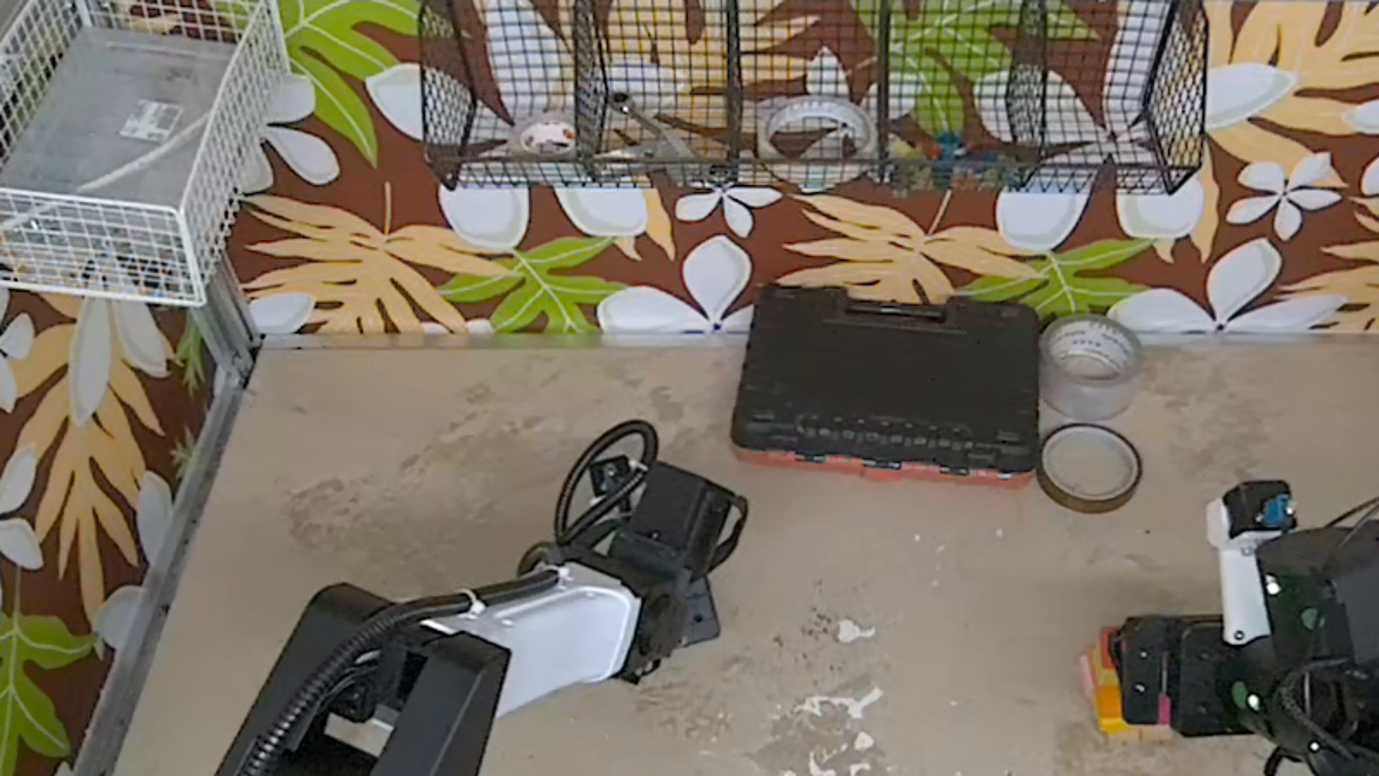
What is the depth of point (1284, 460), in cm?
115.0
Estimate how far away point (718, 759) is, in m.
0.96
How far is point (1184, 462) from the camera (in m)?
1.14
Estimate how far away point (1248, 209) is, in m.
1.16
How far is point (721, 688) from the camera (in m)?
0.99
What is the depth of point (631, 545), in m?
0.81
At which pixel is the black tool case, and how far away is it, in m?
(949, 391), 1.137 m
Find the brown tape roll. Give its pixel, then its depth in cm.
(1080, 467), 112.3 cm
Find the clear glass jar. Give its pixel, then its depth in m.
(1087, 367), 1.207 m
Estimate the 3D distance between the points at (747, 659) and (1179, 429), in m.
0.46
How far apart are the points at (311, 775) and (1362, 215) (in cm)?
102.5
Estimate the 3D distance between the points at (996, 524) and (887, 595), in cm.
12.0
